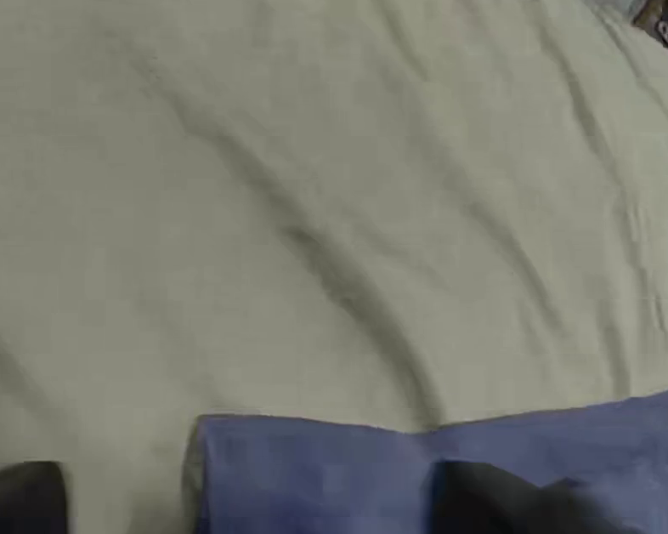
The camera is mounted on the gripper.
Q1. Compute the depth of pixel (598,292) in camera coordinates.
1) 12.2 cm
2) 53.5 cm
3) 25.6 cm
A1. 3)

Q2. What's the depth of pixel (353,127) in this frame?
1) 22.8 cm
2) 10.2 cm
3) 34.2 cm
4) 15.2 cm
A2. 1)

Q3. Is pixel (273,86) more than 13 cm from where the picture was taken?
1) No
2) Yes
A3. 2)

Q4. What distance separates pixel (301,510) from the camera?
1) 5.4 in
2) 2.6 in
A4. 1)

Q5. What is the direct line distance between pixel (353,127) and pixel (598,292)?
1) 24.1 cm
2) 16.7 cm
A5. 2)

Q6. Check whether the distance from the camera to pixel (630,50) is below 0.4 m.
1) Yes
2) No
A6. 2)

